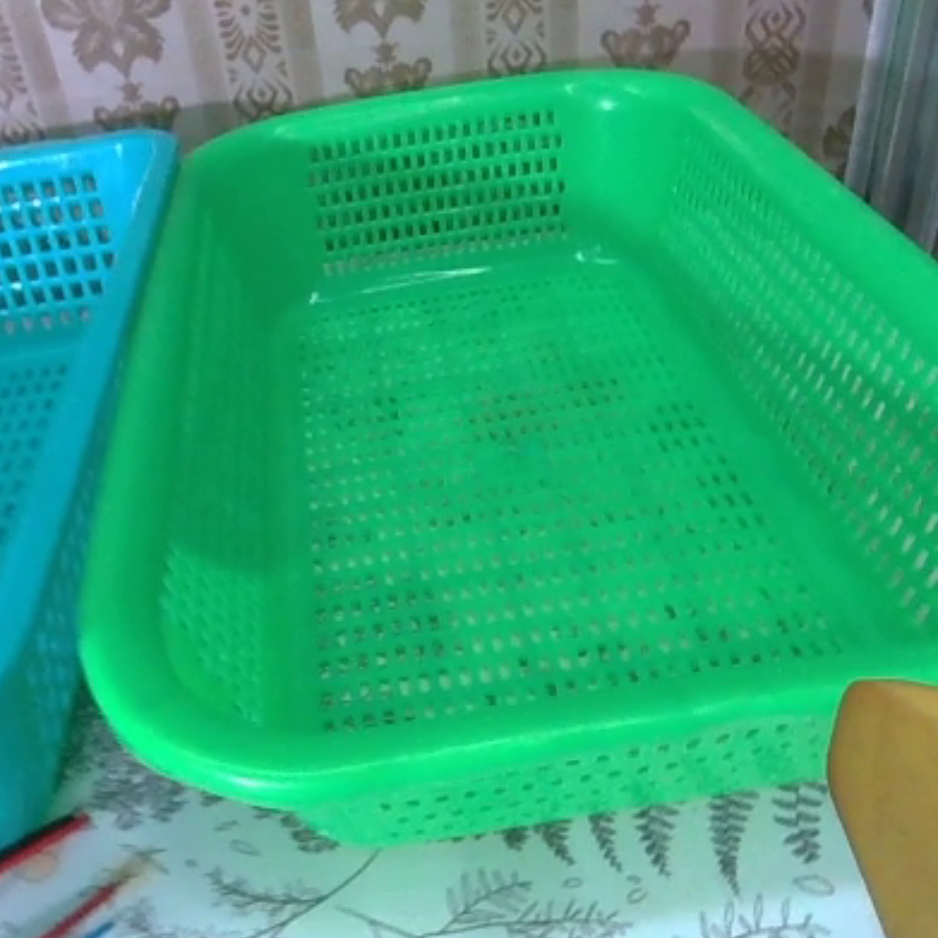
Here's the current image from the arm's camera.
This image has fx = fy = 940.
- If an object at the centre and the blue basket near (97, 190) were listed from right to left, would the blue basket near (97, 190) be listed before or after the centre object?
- After
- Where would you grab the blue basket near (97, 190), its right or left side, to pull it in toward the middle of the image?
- Right
